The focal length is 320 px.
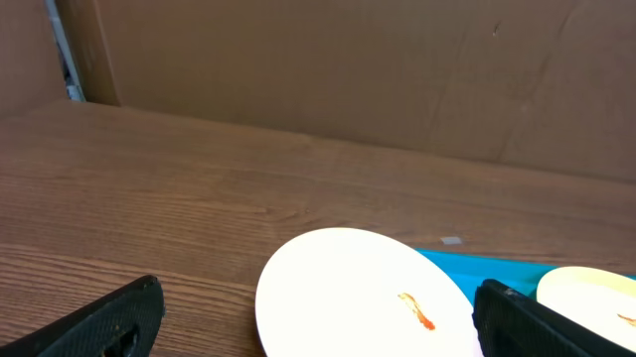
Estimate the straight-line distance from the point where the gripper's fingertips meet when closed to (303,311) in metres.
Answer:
0.186

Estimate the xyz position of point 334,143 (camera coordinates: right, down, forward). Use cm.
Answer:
(2.8, -6.7, 59.6)

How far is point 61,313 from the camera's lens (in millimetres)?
248

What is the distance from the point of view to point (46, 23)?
1.900 feet

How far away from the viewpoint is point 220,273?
0.996 feet

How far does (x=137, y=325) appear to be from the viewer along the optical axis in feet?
0.271

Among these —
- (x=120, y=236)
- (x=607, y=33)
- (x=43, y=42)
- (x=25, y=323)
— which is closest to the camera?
(x=25, y=323)

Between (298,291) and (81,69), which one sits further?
(81,69)

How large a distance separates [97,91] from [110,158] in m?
0.274

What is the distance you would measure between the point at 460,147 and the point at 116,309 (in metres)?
0.622

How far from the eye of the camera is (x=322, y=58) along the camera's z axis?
1.778 feet

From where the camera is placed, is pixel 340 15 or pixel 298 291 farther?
pixel 340 15

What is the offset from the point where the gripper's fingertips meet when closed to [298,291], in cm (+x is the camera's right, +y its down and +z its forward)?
(-1.7, 6.3, 18.2)

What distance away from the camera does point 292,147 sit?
55.7 centimetres

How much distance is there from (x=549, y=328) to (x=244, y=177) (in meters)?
0.421

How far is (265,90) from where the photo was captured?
0.583 meters

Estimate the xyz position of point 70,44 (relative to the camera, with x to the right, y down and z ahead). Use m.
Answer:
(-0.457, -0.249, 0.586)

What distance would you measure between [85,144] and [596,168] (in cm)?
88.6

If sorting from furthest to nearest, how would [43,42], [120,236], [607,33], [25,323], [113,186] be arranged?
1. [43,42]
2. [607,33]
3. [113,186]
4. [120,236]
5. [25,323]

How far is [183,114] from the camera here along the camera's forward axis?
2.080ft

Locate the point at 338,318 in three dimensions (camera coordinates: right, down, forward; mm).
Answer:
(16, 116, 268)

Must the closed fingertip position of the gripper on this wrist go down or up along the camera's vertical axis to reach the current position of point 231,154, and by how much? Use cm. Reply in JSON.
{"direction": "up", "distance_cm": 7.4}

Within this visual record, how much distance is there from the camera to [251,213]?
0.388m

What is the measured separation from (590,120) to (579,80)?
83 mm

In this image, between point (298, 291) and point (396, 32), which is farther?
point (396, 32)

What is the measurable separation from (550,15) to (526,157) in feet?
0.804

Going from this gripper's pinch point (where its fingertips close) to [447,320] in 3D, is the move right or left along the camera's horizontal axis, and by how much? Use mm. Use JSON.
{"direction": "right", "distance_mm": 112}
